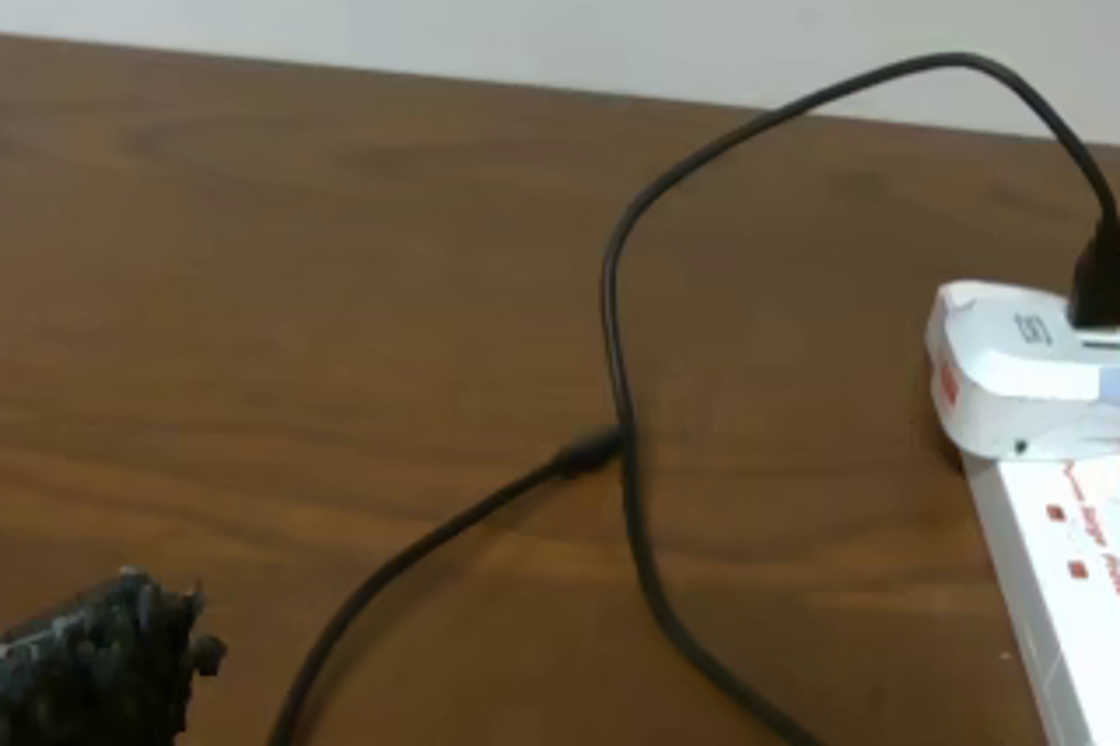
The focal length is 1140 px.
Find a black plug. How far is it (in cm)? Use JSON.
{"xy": [1100, 271], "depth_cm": 35.5}
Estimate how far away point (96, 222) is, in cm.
46.1
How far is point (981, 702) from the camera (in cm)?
29.5
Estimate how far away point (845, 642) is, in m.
0.31
